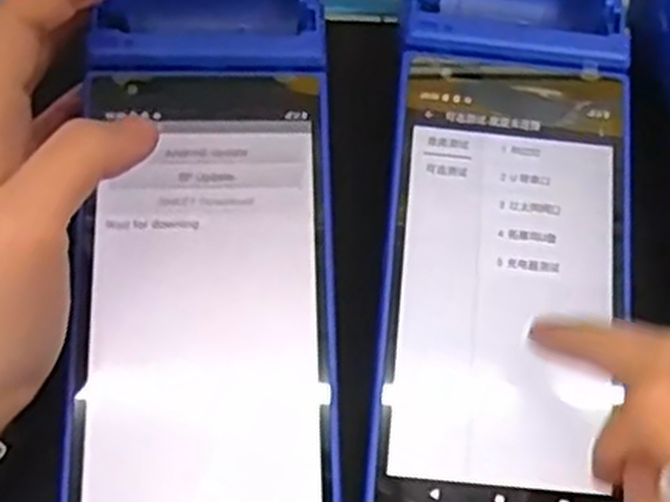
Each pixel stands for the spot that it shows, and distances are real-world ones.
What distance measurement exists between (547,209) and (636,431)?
102 mm

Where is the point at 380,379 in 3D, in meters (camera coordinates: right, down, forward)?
(0.014, 0.040, 0.273)

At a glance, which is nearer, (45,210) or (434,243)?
(45,210)

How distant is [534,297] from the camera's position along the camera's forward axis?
0.921 ft

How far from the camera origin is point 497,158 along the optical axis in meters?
0.294

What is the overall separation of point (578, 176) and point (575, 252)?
2.7cm

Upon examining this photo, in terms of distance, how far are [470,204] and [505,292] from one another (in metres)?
0.031

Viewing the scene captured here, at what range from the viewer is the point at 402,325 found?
0.911 feet

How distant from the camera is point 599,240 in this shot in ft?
0.939

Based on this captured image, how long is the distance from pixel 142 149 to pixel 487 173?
11.5cm

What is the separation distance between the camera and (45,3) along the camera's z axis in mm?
265

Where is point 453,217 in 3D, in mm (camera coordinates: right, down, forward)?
(39, -11, 288)

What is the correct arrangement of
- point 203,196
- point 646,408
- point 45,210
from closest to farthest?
point 646,408, point 45,210, point 203,196

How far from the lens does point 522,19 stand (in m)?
0.358

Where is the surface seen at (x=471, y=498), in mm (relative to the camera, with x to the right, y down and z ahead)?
(41, 74, 264)

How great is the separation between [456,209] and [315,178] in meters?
0.047

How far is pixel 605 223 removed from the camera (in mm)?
288

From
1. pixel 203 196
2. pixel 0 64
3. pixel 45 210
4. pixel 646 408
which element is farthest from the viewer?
pixel 203 196

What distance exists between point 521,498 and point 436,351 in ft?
0.165

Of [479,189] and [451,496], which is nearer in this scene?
[451,496]

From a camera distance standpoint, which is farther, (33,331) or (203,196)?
(203,196)

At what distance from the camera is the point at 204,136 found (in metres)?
0.292

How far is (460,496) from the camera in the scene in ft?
0.865
